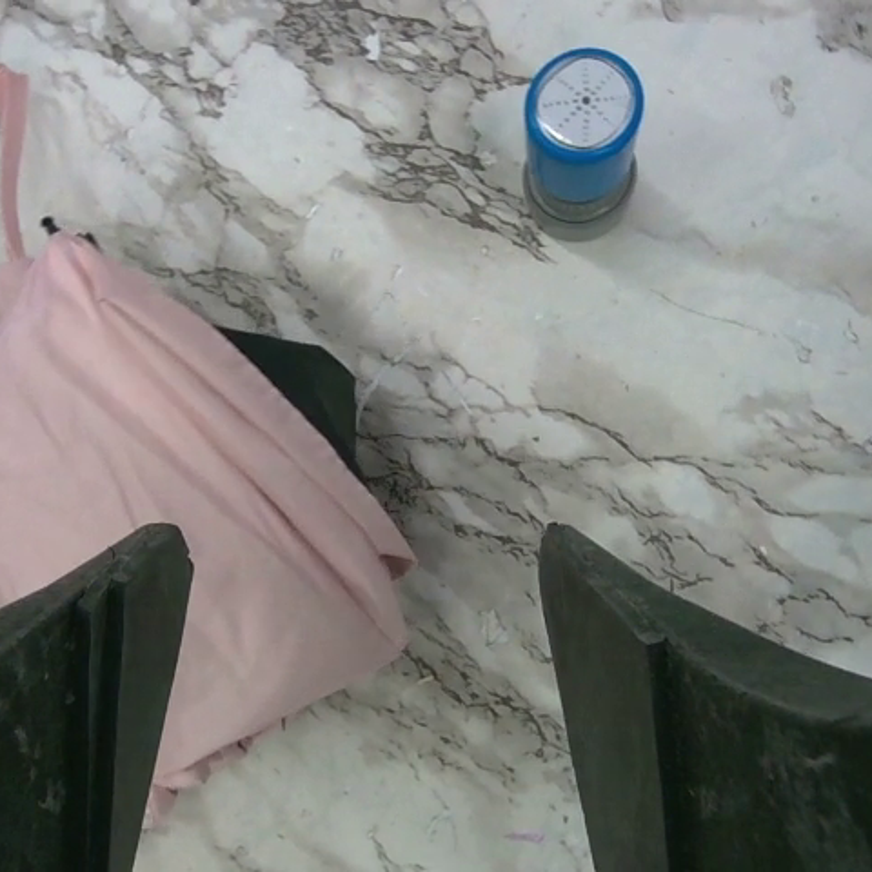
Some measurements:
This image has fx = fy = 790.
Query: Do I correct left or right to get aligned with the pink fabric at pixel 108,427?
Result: left
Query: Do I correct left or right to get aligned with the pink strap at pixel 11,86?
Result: left
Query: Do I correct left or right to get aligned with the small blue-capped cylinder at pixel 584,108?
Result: right
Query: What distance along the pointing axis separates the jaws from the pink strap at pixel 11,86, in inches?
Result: 8.0 inches
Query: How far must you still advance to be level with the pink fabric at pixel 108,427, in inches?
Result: 1.8 inches
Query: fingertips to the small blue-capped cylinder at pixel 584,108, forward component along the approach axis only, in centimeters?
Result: 9.4 centimeters
